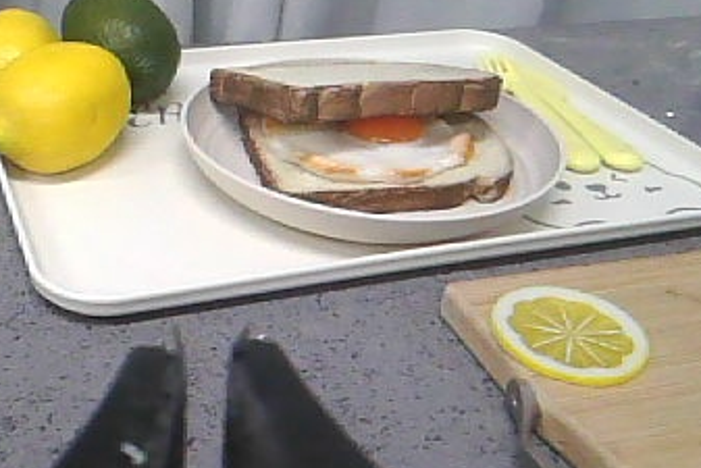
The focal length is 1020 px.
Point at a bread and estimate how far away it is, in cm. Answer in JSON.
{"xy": [313, 88], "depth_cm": 48.0}
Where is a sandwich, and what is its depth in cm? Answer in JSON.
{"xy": [340, 134], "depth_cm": 51.7}
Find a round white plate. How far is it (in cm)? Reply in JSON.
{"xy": [211, 130], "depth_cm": 57.0}
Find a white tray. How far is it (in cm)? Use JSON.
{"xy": [127, 234], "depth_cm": 47.8}
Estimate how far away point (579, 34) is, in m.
0.767
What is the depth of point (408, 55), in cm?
70.3
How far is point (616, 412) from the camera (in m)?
0.362
